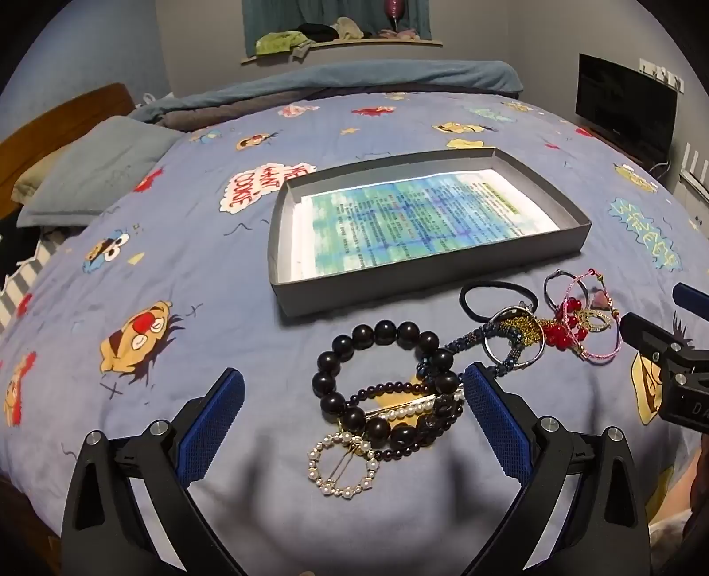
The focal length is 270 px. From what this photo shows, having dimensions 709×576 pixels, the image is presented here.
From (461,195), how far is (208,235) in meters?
0.311

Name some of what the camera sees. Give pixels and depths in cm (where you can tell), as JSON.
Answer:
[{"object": "black bead bracelet", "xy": [380, 330]}, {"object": "pink cord bracelet", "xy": [597, 354]}, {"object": "pearl hair clip", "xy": [341, 465], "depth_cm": 13.2}, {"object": "folded blanket", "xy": [354, 84], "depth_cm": 88.1}, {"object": "grey pillow", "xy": [102, 168]}, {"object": "black hair tie", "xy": [496, 288]}]

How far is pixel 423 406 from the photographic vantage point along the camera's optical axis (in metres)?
0.148

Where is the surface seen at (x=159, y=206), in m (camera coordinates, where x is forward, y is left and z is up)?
(0.388, 0.355, 0.158)

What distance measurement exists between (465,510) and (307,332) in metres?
0.158

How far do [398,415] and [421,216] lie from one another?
0.200m

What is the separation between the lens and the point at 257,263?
25.5cm

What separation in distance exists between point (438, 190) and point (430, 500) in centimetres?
30.6

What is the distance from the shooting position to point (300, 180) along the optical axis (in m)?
0.311

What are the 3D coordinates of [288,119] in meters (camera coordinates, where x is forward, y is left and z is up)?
(0.677, 0.195, 0.514)

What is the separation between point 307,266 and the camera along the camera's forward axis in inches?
9.47

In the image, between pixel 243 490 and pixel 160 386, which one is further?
pixel 160 386

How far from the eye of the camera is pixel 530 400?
135mm

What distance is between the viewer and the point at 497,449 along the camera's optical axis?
0.073m

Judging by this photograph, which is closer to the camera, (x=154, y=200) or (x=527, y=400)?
(x=527, y=400)

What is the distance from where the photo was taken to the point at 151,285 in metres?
0.254

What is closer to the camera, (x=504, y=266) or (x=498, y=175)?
(x=504, y=266)

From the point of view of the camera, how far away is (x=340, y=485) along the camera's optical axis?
0.124 metres
